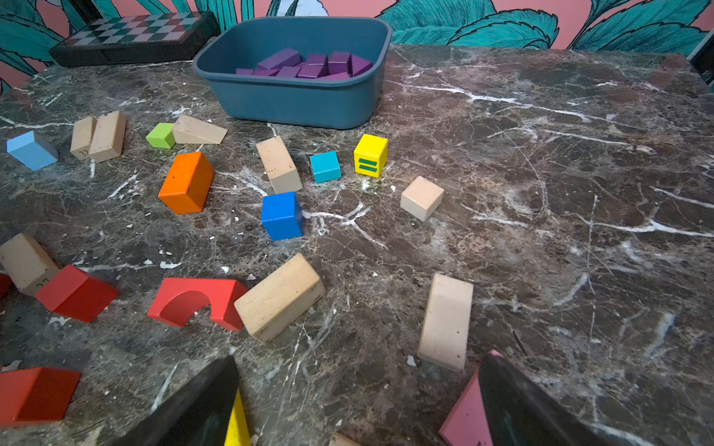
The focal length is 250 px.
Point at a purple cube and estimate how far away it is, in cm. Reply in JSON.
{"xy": [286, 58], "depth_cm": 38.2}
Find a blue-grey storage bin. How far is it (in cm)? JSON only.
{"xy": [335, 104], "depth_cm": 29.2}
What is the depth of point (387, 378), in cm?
17.7
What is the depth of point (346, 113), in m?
0.302
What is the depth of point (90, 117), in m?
0.365
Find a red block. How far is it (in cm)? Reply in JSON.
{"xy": [75, 294], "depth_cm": 19.9}
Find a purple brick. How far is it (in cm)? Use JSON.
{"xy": [358, 64], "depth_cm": 35.2}
